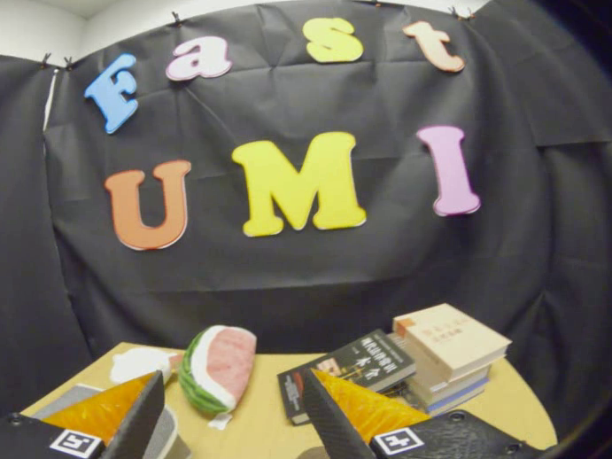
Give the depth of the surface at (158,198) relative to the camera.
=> 31.7in
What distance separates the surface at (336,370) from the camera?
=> 20.4in
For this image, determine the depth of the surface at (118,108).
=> 30.9in
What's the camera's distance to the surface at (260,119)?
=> 30.8in
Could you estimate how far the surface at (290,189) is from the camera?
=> 31.4in
